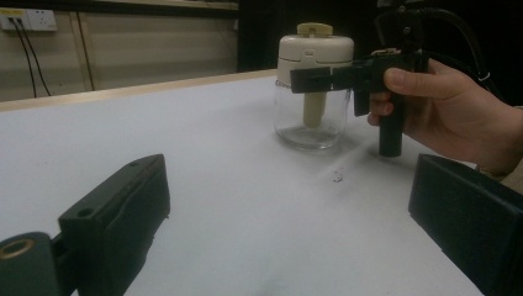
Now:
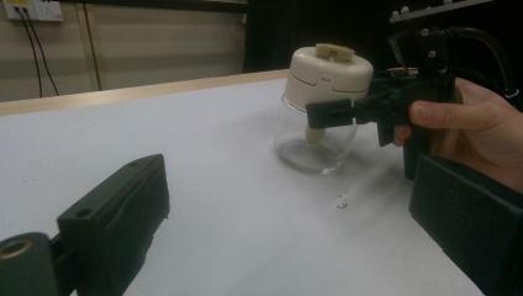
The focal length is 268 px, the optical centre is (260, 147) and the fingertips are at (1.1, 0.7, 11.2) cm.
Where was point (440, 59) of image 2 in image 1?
[416, 38]
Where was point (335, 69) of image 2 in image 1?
[316, 43]
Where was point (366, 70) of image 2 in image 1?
[346, 43]
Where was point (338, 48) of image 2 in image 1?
[316, 24]
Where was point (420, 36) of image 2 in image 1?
[398, 14]
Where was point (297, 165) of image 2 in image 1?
[296, 142]
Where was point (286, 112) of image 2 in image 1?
[281, 94]
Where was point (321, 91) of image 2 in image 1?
[306, 65]
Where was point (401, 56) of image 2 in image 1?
[383, 36]
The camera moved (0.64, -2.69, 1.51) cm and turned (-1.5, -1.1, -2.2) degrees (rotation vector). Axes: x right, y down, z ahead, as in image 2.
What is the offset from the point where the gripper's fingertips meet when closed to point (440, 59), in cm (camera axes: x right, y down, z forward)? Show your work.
In image 1: (416, 38)
Lens distortion: small
Without the rotation = (416, 38) rotated by (1.5, 1.1, 2.2) degrees = (429, 35)
Disparity in y = 35 - 59 = -24 px
Pixels from centre = 35 - 147 = -112 px
Depth = (focal length * move down - pixels from centre * move ahead) / disparity = (268 * (-2.69) - (-112) * 1.51) / (-24) = (-720.92 - (-169.12)) / (-24) = -551.8 / (-24) = 23.0 cm
Right of the camera ~ 15.7 cm
Down from the camera ~ -7.6 cm
Offset = (right, down, depth) - fingertips = (15.7, -7.6, 23.0) - (1.1, 0.7, 11.2) = (14.6, -8.3, 11.8) cm
Would closing now pinch that exact spot? no
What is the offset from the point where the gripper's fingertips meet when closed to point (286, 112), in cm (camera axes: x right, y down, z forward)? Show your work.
In image 1: (281, 94)
Lens distortion: small
Without the rotation = (281, 94) rotated by (1.5, 1.1, 2.2) degrees = (288, 88)
Disparity in y = 88 - 112 = -24 px
Pixels from centre = 88 - 147 = -59 px
Depth = (focal length * move down - pixels from centre * move ahead) / disparity = (268 * (-2.69) - (-59) * 1.51) / (-24) = (-720.92 - (-89.09)) / (-24) = -631.83 / (-24) = 26.3 cm
Right of the camera = (x - centre x) * depth / focal length = (286 - 260) * 26.3 / 268 = 2.6 cm
Down from the camera = (y - centre y) * depth / focal length = (112 - 147) * 26.3 / 268 = -3.4 cm
Offset = (right, down, depth) - fingertips = (2.6, -3.4, 26.3) - (1.1, 0.7, 11.2) = (1.5, -4.1, 15.1) cm
Would closing now pinch that exact spot? no
